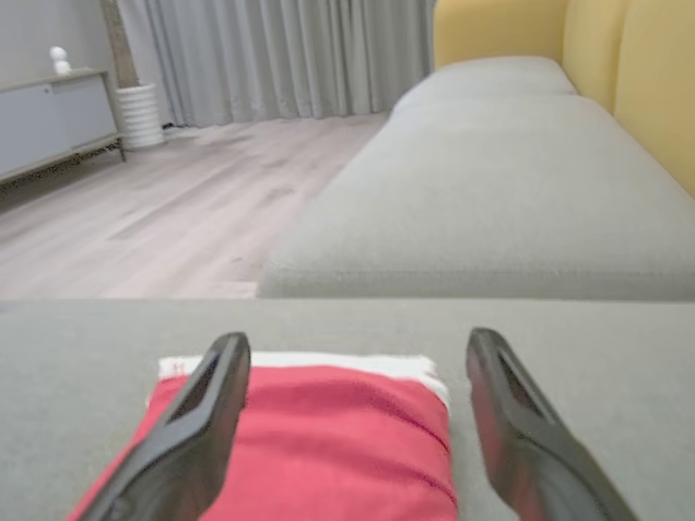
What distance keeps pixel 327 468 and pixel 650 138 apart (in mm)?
1061

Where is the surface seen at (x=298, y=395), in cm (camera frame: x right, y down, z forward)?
(-2.3, 6.5, 25.4)

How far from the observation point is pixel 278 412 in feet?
0.822

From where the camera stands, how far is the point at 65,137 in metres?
2.673

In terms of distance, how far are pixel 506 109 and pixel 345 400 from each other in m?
1.137

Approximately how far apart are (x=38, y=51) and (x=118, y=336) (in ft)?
10.301

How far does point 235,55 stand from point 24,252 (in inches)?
95.78

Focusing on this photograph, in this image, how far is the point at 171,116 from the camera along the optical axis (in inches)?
161.77

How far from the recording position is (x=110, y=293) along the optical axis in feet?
4.850

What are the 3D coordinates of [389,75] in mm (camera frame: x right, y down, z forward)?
(278, -1216, 3668)

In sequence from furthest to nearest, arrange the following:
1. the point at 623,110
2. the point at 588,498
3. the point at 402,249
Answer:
the point at 623,110, the point at 402,249, the point at 588,498

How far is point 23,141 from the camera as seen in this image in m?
2.426

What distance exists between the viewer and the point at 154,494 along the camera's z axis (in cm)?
7.3

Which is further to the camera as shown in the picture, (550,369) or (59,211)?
(59,211)

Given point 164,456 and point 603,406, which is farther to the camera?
point 603,406

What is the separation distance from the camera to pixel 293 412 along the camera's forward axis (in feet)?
0.821

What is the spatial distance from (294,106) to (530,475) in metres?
3.994

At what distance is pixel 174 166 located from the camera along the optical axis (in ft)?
9.349

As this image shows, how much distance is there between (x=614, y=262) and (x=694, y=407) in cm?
29.5

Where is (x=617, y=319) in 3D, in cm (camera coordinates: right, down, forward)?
(19.9, 4.4, 39.1)

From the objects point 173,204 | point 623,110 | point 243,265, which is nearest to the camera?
point 623,110

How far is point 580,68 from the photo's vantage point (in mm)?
1849

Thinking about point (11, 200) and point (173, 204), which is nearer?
point (173, 204)
